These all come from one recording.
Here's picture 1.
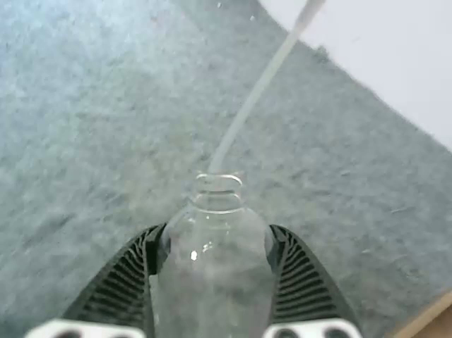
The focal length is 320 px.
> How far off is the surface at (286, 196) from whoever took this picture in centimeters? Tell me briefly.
Approximately 28.4 cm.
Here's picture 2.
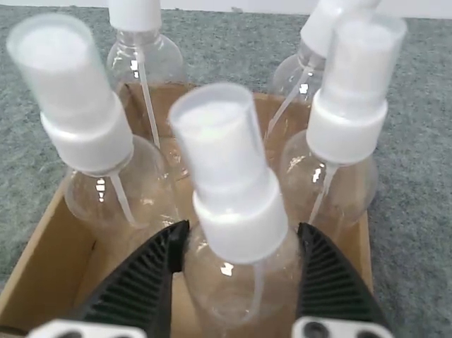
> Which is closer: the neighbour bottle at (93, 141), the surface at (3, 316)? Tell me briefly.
The neighbour bottle at (93, 141), it seems.
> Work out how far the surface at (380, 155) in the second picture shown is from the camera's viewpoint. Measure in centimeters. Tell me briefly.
It's roughly 23.4 cm from the lens.
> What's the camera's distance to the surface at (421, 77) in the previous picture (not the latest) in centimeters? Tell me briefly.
Close to 40.6 cm.
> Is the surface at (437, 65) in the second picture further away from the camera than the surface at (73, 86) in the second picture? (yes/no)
Yes.
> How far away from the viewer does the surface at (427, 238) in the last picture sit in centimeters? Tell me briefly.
Somewhere near 19.4 cm.
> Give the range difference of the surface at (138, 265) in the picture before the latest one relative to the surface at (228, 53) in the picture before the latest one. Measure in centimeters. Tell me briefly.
Estimated -31.8 cm.
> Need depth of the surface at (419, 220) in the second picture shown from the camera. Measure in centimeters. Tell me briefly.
It's roughly 20.2 cm from the lens.
